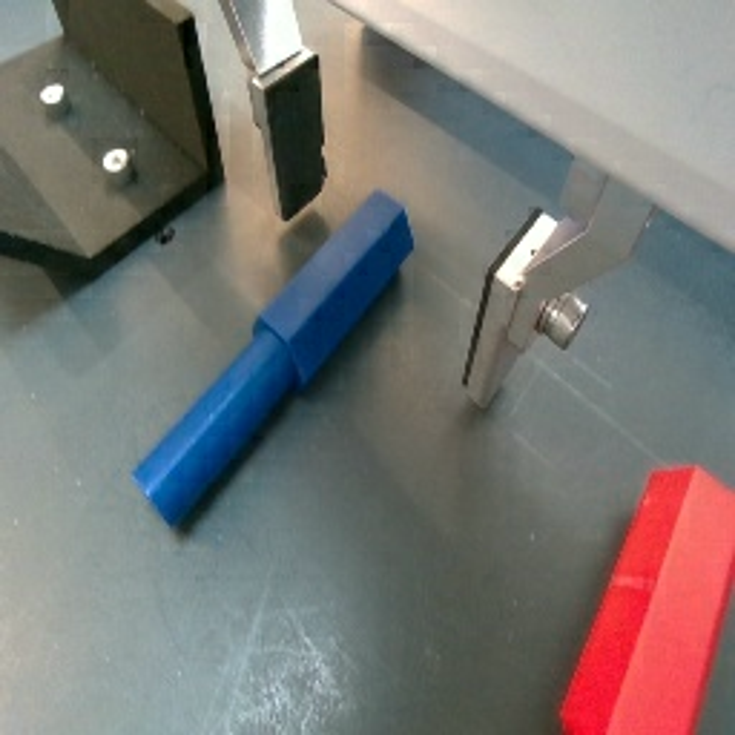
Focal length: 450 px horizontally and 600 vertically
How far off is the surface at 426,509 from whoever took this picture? 12.2 centimetres
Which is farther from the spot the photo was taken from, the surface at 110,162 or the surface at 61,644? The surface at 110,162
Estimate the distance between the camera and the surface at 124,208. 16.4 centimetres
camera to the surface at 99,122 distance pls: 18.7 centimetres
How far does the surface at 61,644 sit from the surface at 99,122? 15.6 centimetres
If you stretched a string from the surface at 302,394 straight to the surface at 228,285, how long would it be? 4.4 centimetres
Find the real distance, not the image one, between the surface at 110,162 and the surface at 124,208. 1.6 centimetres
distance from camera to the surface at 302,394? 13.8 centimetres
